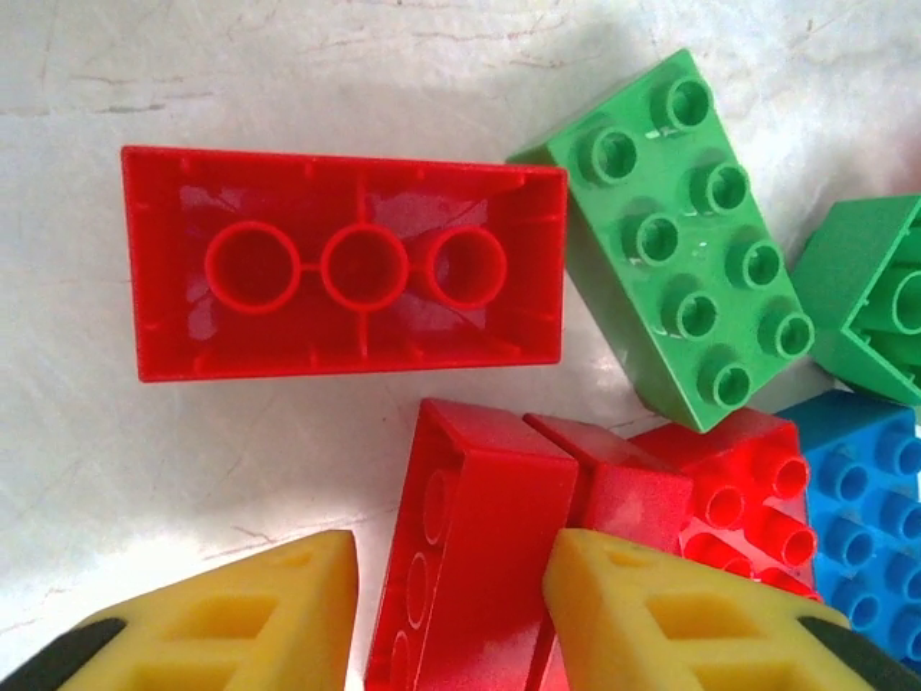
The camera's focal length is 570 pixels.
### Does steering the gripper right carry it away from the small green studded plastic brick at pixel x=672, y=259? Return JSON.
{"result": false}

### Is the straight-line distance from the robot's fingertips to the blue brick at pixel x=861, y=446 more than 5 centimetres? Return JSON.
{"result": true}

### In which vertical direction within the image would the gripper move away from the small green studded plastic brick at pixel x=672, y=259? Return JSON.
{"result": "down"}

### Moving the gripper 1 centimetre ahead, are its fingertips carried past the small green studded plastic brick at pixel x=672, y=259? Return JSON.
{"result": false}

